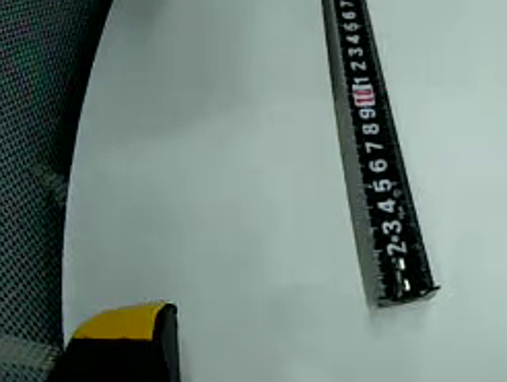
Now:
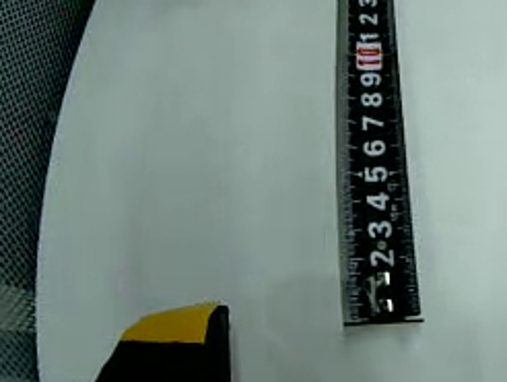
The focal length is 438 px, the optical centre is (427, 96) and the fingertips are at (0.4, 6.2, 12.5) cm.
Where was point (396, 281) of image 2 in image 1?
[411, 265]
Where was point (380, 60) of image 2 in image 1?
[373, 98]
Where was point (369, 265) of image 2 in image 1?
[387, 255]
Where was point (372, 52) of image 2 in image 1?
[365, 92]
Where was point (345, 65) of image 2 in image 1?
[344, 102]
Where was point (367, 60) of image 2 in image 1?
[363, 99]
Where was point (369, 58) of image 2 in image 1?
[364, 97]
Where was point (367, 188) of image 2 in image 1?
[377, 197]
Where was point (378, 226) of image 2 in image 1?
[389, 224]
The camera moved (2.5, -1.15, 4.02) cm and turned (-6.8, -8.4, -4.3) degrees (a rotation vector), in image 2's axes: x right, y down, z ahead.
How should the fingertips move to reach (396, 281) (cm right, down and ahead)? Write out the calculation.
Same point in image 1: (411, 265)
Lens distortion: large, but it mostly cancels out here
Without the rotation = (411, 265) rotated by (6.8, 8.4, 4.3) degrees = (464, 209)
Disparity in y = 209 - 281 = -72 px
Pixels from centre = 209 - 96 = 113 px
Depth = (focal length * move down - pixels from centre * move ahead) / disparity = (438 * (-1.15) - 113 * 4.02) / (-72) = (-503.7 - 454.26) / (-72) = -957.96 / (-72) = 13.3 cm
Right of the camera ~ -1.0 cm
Down from the camera ~ 6.0 cm
Offset = (right, down, depth) - fingertips = (-1.0, 6.0, 13.3) - (0.4, 6.2, 12.5) = (-1.4, -0.2, 0.8) cm
Would the fingertips close on that exact spot? maybe
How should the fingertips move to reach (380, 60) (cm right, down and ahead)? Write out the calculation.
Same point in image 1: (373, 98)
Lens distortion: small
Without the rotation = (373, 98) rotated by (6.8, 8.4, 4.3) degrees = (439, 44)
Disparity in x = 439 - 380 = 59 px
Pixels from centre = 439 - 427 = 12 px
Depth = (focal length * move right - pixels from centre * move ahead) / disparity = (438 * 2.5 - 12 * 4.02) / 59 = (1095 - 48.24) / 59 = 1046.76 / 59 = 17.7 cm
Right of the camera = (x - centre x) * depth / focal length = (380 - 427) * 17.7 / 438 = -1.9 cm
Down from the camera = (y - centre y) * depth / focal length = (60 - 96) * 17.7 / 438 = -1.5 cm
Offset = (right, down, depth) - fingertips = (-1.9, -1.5, 17.7) - (0.4, 6.2, 12.5) = (-2.3, -7.7, 5.2) cm
Would the fingertips close on that exact spot? no
